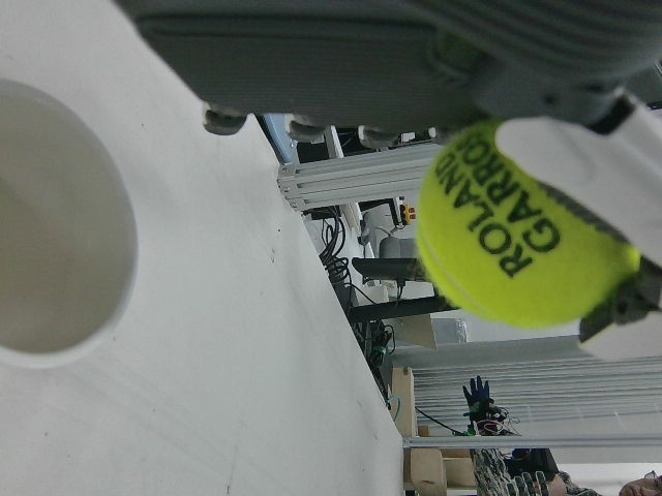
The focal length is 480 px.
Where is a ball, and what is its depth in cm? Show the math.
Position in the image: (507, 252)
Edge pixels: (429, 170), (585, 315)
Apparent size = √((585 - 429)² + (315 - 170)²) = 213 px
Real size ≈ 6.1 cm
Depth = focal length · real size / apparent size = 480 · 6.1 / 213 = 13.7 cm
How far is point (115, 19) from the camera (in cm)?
35.3
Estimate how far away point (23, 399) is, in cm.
24.9
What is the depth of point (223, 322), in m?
0.47
